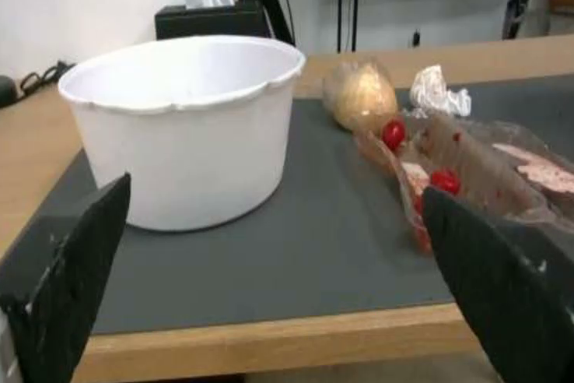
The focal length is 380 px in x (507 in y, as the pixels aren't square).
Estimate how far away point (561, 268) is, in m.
0.083
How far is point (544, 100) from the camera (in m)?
0.519
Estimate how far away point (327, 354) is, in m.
0.248
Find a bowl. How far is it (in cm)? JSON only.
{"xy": [183, 135], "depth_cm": 28.8}
